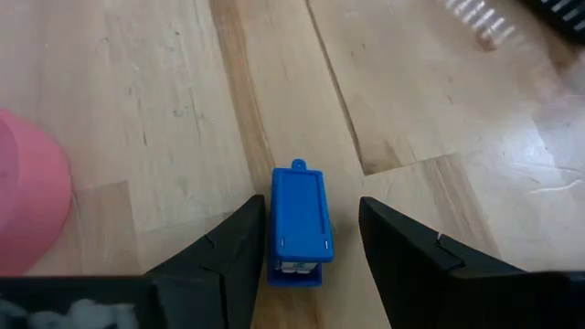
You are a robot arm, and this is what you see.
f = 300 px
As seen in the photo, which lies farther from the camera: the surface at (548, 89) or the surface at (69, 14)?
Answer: the surface at (548, 89)
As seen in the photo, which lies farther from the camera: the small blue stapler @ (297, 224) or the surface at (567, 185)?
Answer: the surface at (567, 185)
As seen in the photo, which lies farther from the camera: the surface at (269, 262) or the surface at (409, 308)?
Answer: the surface at (269, 262)
